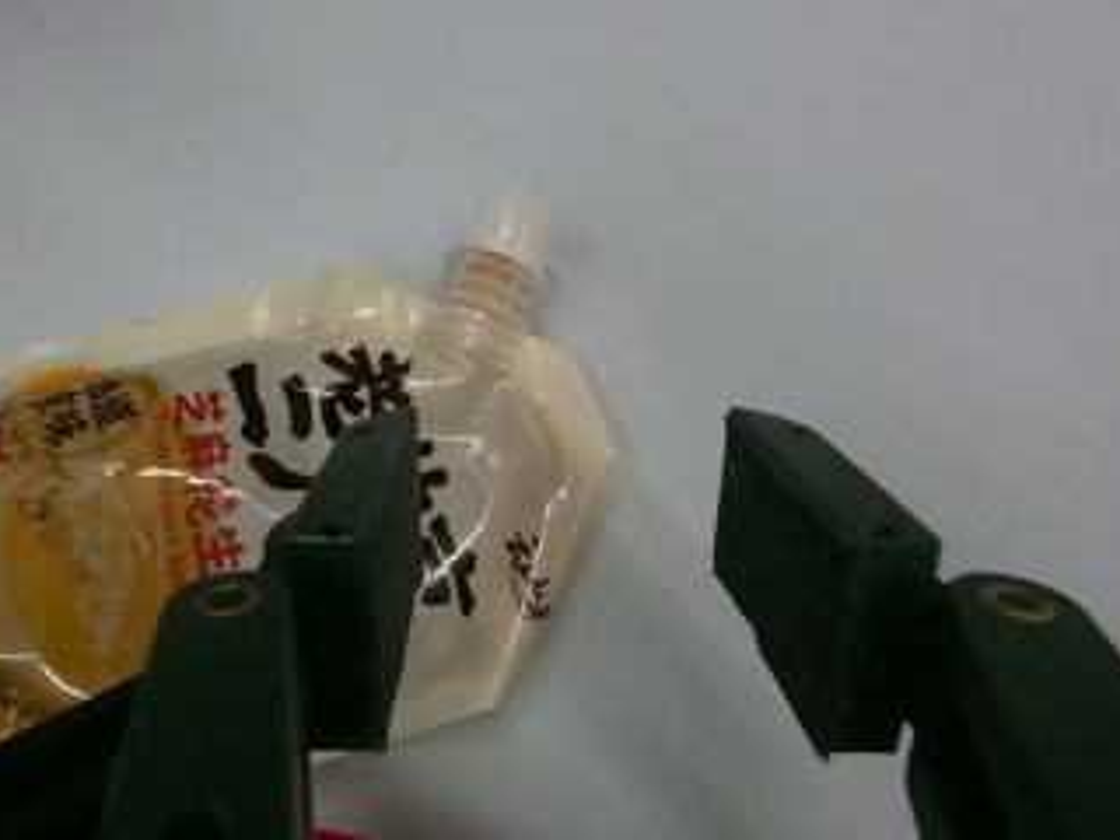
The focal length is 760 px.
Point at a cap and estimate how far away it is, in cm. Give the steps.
Position in the image: (516, 215)
Opposite edges: (481, 211), (548, 241)
Size in pixels = √((548 - 481)² + (241 - 211)²) = 73 px
Actual size ≈ 1.5 cm
Depth = focal length × actual size / size in pixels = 760 × 1.5 / 73 = 15.6 cm
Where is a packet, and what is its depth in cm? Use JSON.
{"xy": [5, 495], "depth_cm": 12.5}
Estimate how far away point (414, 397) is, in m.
0.147
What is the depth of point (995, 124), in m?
0.193
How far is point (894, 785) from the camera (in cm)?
12.7
